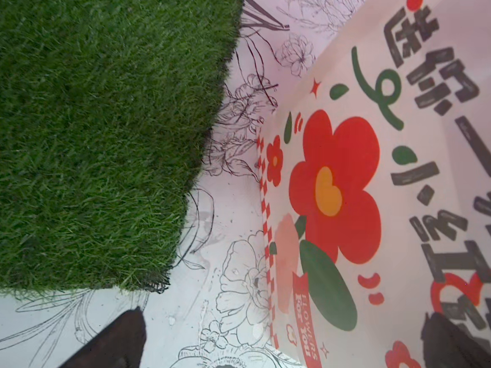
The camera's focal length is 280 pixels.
[request] which direction should the robot hand go, and how much, to face the paper bag near [462, 192] straight on
Use millimeters.
[reply] Shift it 69 mm right and 30 mm up.
[request] how far in front of the tool tip is the paper bag near [462, 192], along the approach
Use millimeters.
[reply] Looks like 32 mm.
